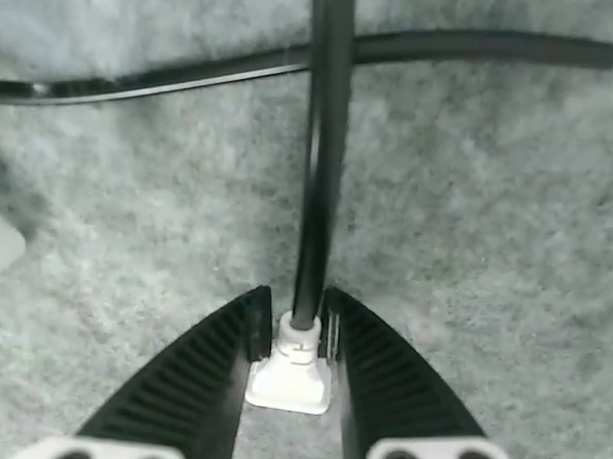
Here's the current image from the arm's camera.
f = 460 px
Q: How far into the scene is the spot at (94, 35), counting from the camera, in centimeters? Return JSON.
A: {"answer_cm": 9.2}
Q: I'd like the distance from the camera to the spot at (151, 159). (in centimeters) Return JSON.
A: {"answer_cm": 10.5}
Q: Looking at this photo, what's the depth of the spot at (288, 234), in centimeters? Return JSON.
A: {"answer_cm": 11.4}
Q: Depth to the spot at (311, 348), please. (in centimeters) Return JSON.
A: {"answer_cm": 11.8}
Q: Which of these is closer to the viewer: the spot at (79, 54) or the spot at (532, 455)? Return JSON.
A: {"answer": "spot at (79, 54)"}
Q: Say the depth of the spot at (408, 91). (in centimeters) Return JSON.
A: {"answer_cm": 9.5}
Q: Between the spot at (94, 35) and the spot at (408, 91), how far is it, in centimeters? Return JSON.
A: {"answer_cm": 6.3}
